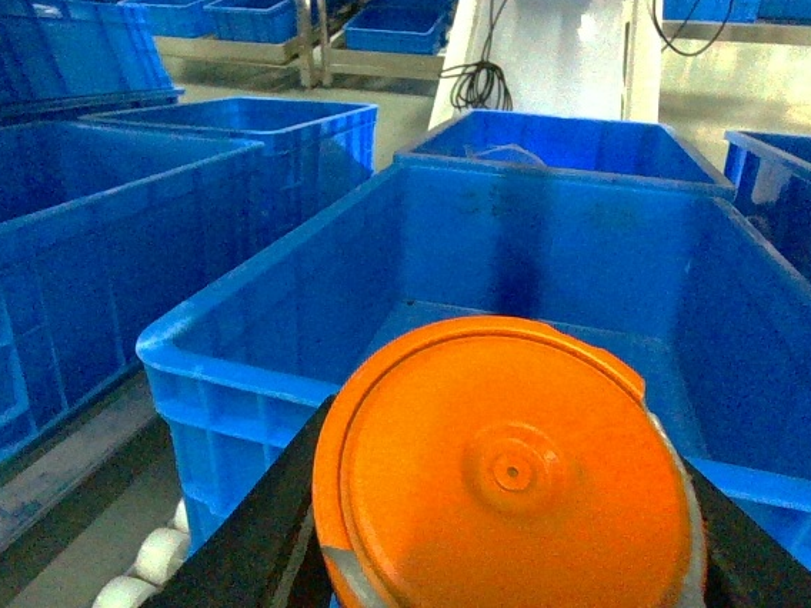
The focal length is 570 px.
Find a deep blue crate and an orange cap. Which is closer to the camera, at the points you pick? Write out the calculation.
Deep blue crate: at (641, 154), depth ≈ 96.7 cm
Orange cap: at (496, 468), depth ≈ 6.4 cm
Comparison: 6.4 < 96.7
Closer: orange cap
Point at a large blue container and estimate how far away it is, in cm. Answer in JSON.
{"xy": [790, 179], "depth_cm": 69.1}
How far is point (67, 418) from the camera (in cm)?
45.2
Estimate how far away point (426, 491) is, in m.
0.064
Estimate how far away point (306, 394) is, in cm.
22.1
